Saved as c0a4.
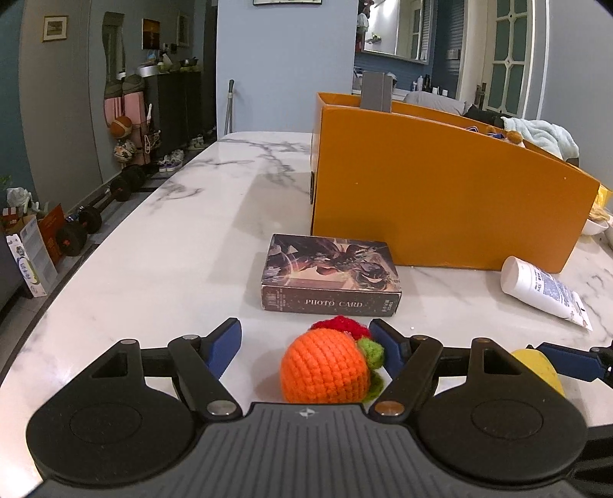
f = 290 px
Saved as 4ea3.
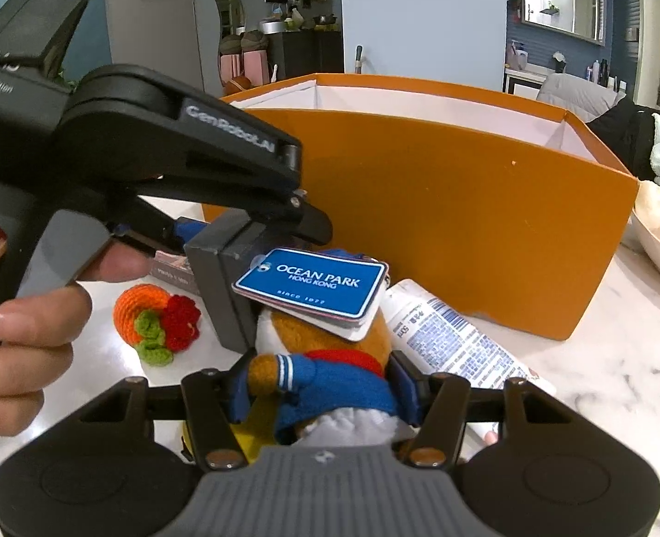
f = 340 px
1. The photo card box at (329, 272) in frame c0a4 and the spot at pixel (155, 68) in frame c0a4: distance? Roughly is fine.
about 309 cm
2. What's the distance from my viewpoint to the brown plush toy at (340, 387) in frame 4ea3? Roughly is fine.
about 10 cm
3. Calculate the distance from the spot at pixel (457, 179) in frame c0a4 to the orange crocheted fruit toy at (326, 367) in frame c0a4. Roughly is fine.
about 16 cm
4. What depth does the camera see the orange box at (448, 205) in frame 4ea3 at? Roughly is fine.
about 17 cm
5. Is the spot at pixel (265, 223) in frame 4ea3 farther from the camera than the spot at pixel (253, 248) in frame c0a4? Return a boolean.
false
